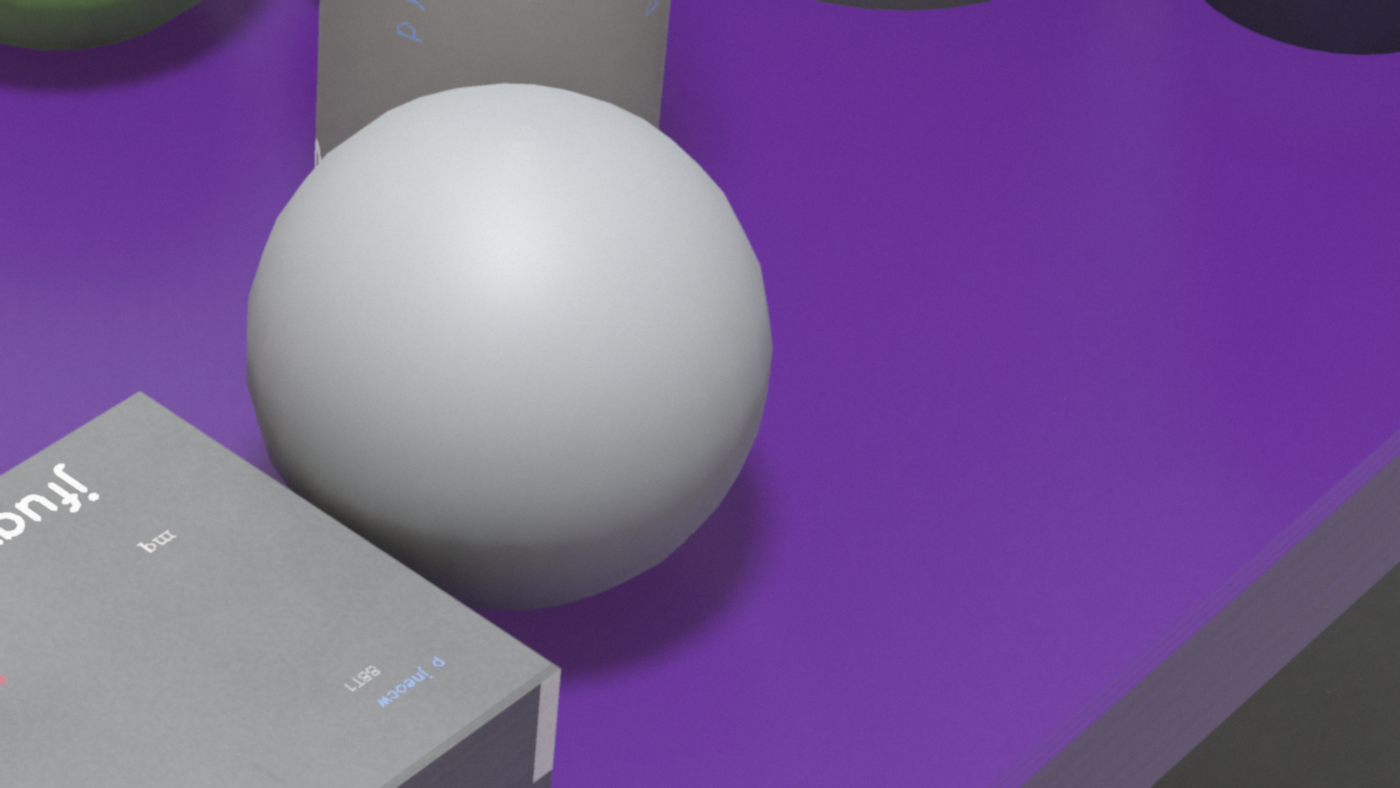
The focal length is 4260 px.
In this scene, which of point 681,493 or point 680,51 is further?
point 680,51

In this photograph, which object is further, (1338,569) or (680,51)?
(680,51)

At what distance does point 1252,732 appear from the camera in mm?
1353

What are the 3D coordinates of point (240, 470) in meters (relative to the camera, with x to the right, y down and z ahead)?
(-0.057, 0.009, 0.527)

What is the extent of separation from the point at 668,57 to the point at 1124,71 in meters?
0.071

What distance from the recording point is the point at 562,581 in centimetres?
52.6

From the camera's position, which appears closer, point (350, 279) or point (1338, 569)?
point (350, 279)

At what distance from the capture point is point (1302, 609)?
592 mm

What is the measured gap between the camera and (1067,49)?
2.170 feet

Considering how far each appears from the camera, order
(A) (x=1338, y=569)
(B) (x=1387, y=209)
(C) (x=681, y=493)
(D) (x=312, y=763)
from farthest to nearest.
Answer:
(B) (x=1387, y=209)
(A) (x=1338, y=569)
(C) (x=681, y=493)
(D) (x=312, y=763)

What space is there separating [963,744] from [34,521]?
4.72 inches

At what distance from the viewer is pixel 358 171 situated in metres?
0.522

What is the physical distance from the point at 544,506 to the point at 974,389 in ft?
0.328

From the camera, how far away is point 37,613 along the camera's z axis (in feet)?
1.654

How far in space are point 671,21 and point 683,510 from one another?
150 millimetres

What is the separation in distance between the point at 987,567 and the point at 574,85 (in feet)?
0.276

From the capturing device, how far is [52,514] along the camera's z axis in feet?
1.699

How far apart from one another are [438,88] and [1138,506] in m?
0.111

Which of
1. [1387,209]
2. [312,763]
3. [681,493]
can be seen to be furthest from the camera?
[1387,209]

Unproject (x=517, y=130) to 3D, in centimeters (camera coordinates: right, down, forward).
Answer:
(-2.2, -3.2, 52.0)

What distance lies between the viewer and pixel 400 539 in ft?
1.710

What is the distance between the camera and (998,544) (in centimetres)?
57.0

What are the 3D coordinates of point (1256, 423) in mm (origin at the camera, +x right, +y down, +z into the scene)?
(78, 4, 594)
